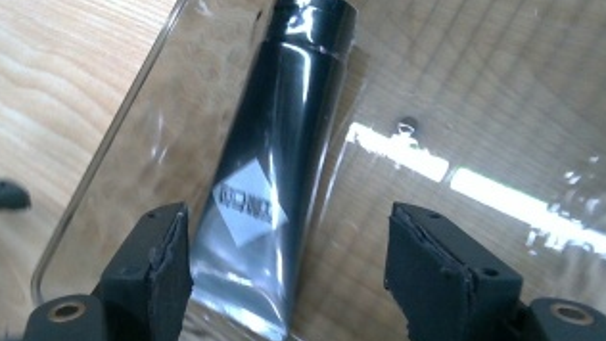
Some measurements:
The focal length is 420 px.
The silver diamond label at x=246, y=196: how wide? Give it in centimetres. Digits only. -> 2.5
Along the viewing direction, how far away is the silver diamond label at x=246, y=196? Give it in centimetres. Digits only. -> 17.6
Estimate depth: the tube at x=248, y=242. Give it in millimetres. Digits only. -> 177
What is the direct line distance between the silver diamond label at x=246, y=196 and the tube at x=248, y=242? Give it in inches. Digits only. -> 0.8
